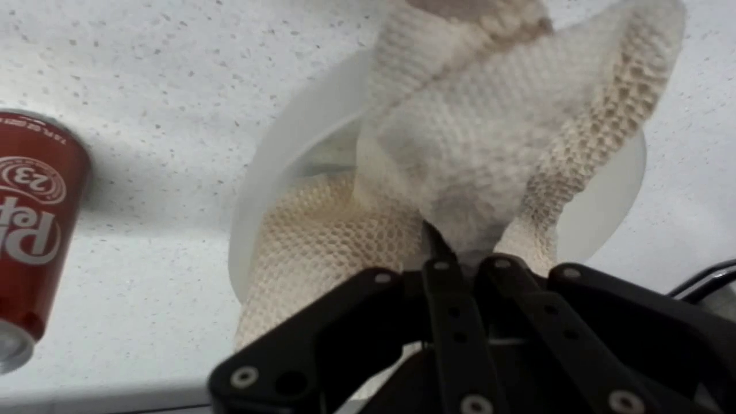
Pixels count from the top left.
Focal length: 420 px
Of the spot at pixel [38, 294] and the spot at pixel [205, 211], the spot at pixel [38, 294] is higher.
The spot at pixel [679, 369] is 7 inches above the work surface.
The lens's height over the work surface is 8 inches.
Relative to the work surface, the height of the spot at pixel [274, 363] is 6 inches.
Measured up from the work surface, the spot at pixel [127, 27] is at 0 inches.
